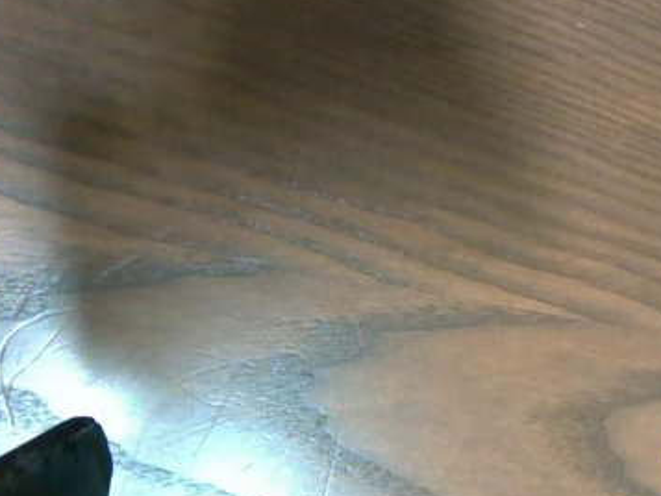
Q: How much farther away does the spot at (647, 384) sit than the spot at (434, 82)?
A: 3.1 centimeters
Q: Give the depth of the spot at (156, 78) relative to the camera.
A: 16.6 centimeters
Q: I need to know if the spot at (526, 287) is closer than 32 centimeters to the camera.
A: Yes
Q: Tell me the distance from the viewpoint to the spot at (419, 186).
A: 18.5 centimeters
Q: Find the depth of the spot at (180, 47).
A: 16.6 centimeters
